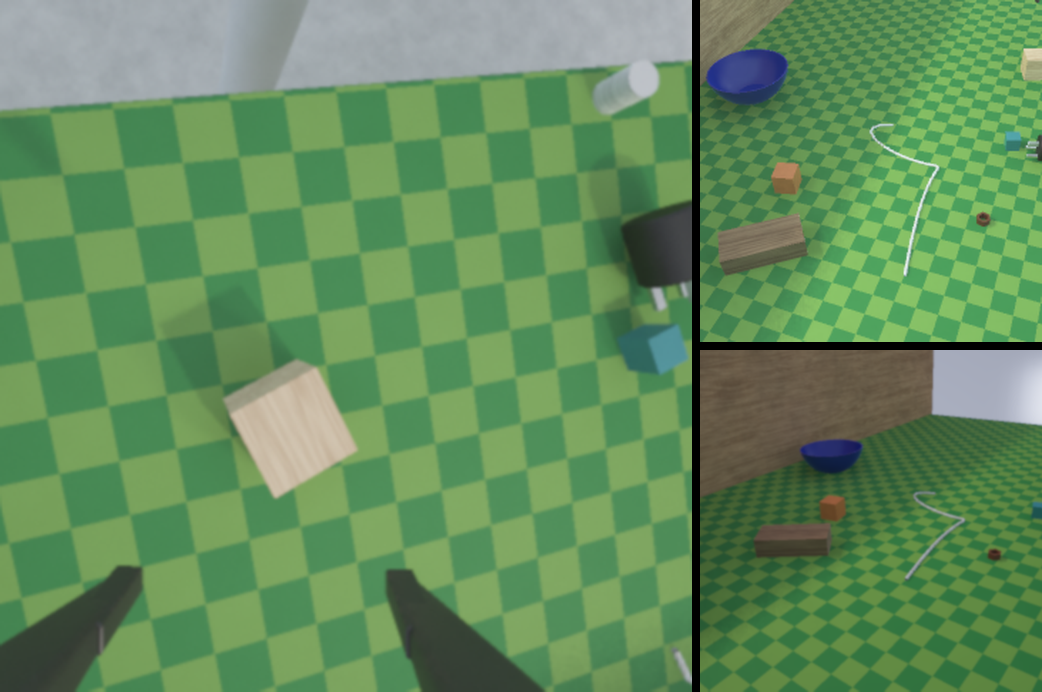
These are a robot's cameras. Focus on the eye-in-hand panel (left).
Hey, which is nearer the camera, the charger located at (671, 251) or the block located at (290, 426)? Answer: block
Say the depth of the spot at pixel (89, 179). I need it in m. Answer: 0.255
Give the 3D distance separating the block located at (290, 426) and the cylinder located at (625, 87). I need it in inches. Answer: 11.0
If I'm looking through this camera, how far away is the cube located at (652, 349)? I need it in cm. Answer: 33.7
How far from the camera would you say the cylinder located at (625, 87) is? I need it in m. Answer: 0.319
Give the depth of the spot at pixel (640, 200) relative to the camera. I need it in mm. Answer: 357
